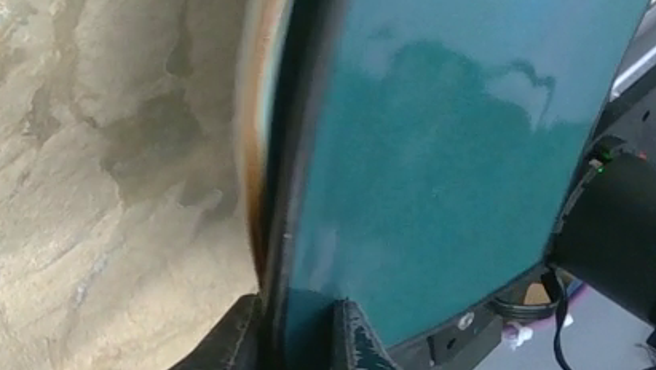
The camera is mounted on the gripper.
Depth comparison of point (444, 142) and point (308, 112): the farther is point (444, 142).
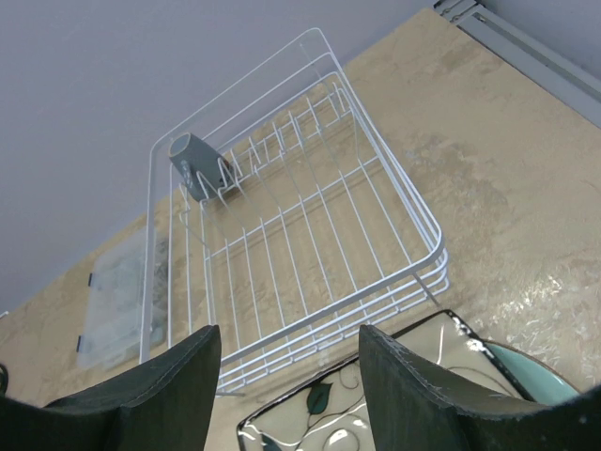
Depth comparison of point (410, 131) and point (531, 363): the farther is point (410, 131).
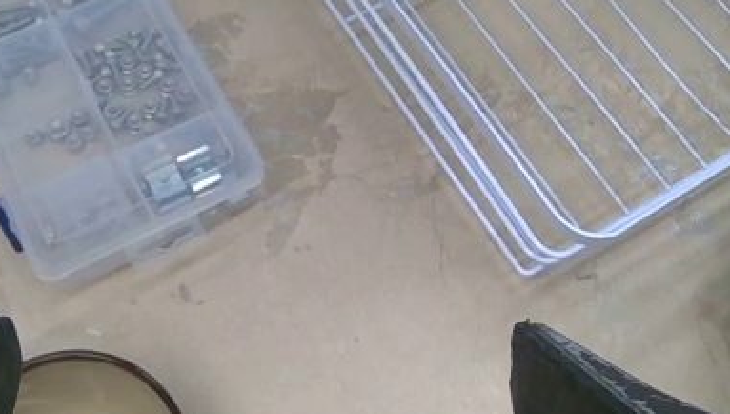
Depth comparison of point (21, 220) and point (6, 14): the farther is point (6, 14).
